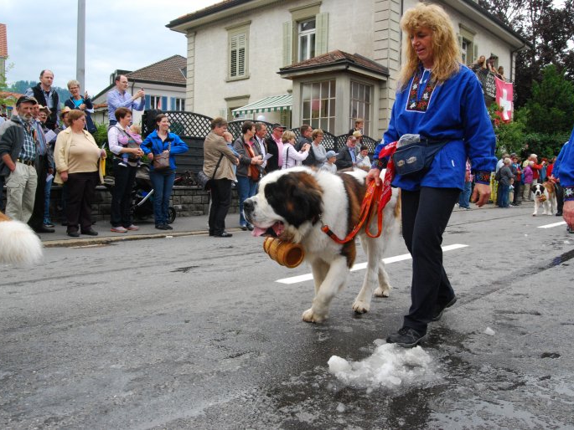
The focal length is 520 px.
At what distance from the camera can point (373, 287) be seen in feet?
14.7

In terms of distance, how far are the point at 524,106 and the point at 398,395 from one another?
128 feet

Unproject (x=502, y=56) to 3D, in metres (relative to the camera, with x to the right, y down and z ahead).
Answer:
(13.45, -9.92, 31.93)

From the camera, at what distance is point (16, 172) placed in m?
8.54

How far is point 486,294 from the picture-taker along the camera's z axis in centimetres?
508

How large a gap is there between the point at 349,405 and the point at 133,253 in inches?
236

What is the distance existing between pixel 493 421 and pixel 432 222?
52.3 inches

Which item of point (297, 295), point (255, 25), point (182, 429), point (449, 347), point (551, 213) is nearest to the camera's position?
point (182, 429)

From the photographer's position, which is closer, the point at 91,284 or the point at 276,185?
the point at 276,185

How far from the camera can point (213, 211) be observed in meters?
10.3

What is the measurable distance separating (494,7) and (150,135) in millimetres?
39562

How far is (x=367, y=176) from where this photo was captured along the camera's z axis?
4124mm

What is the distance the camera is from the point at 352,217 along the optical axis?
4060 millimetres

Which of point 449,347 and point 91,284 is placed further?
point 91,284

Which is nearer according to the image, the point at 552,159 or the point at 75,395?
the point at 75,395

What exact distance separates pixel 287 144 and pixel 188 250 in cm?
518

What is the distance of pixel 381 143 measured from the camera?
403 cm

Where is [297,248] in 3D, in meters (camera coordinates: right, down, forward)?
(0.08, 0.26, 3.90)

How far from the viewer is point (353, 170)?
190 inches

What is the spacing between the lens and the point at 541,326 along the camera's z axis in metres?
4.05

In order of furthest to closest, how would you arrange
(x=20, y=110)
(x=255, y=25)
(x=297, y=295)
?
(x=255, y=25)
(x=20, y=110)
(x=297, y=295)

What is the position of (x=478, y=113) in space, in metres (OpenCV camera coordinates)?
(1.28, -0.68, 3.42)

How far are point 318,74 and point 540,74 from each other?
24.7 m
